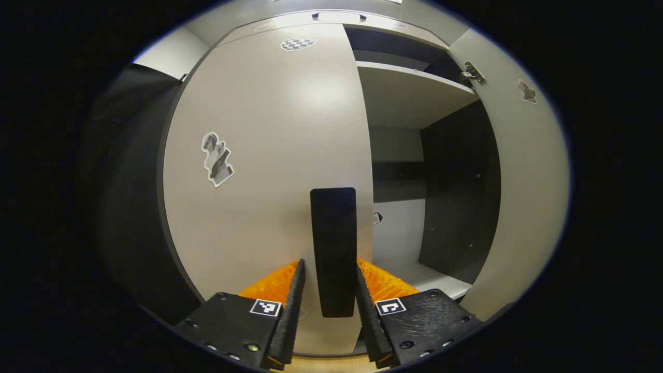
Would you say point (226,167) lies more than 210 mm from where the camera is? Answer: No
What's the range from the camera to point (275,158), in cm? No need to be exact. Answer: 14 cm
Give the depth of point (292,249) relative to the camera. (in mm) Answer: 140 mm
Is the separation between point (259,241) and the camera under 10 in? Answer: Yes
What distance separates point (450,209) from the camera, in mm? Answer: 314 mm
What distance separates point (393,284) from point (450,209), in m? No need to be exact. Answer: 0.34 m
